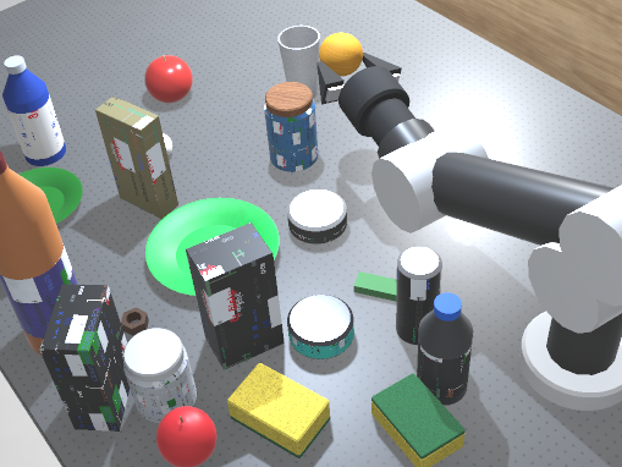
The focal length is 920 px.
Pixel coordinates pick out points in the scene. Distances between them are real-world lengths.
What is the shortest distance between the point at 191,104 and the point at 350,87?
407mm

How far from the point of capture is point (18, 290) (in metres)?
1.10

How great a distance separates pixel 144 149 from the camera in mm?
1264

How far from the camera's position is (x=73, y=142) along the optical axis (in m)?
1.50

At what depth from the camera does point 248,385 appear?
1100mm

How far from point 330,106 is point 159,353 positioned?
619 millimetres

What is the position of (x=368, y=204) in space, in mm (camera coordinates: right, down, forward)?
(84, -42, 1360)

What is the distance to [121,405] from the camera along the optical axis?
3.661 ft

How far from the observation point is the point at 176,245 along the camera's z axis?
1318mm

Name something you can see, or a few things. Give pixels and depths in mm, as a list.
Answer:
- block [375,286]: 1231 mm
- bottle [445,350]: 1035 mm
- cup [301,55]: 1463 mm
- box [137,157]: 1289 mm

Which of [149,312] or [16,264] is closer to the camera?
[16,264]

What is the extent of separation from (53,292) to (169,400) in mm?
200

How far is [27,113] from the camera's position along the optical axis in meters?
1.39

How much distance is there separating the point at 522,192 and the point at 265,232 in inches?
16.57

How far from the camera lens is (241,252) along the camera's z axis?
3.508 feet

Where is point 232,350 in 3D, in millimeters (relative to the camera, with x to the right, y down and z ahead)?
(-98, 147, 1146)

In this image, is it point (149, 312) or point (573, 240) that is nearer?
point (573, 240)
